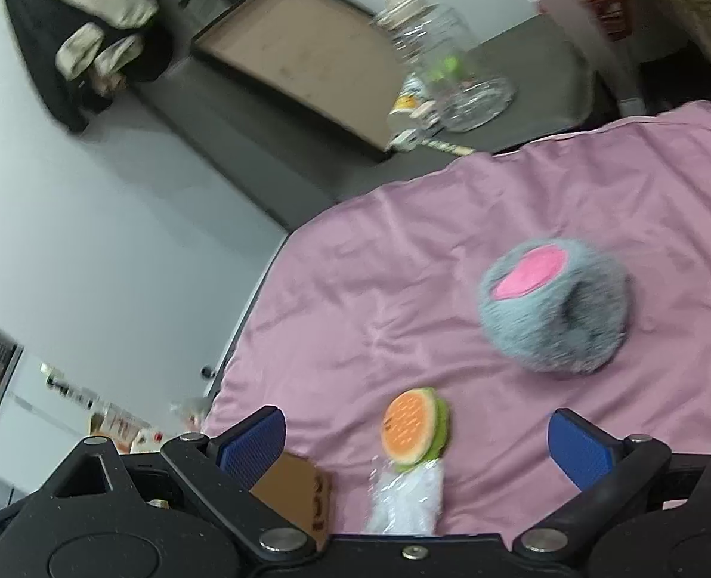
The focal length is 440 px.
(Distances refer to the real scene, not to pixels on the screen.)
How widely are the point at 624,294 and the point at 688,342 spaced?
0.169 feet

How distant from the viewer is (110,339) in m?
1.312

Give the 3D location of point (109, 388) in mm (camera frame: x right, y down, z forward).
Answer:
(-831, 316, 1298)

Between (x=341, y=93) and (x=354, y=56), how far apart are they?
12.2 centimetres

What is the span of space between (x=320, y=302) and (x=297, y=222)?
1242 mm

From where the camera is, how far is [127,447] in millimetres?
1682

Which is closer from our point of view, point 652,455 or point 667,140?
point 652,455

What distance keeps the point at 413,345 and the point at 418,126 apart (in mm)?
429

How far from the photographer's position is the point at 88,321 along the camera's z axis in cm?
126.8

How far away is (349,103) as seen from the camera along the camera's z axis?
72.8cm

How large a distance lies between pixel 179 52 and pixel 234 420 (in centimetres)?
112.3

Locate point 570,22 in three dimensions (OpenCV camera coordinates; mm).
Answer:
(227, -302, 388)

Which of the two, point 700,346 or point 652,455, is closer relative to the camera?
point 652,455

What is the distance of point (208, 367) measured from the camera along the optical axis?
151.7 centimetres

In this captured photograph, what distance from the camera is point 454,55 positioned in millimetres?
525

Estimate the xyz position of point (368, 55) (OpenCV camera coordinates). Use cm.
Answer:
(1.3, -46.3, 80.0)

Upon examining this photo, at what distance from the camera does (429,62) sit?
54.4 cm

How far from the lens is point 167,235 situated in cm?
146.5

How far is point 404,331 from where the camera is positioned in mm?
396

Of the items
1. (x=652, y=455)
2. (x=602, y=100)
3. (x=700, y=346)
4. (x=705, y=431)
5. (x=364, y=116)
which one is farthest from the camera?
(x=364, y=116)

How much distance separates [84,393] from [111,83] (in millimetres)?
1076

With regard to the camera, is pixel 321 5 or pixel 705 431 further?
pixel 321 5

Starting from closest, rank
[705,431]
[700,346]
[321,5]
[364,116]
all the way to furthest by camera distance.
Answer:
[705,431], [700,346], [364,116], [321,5]
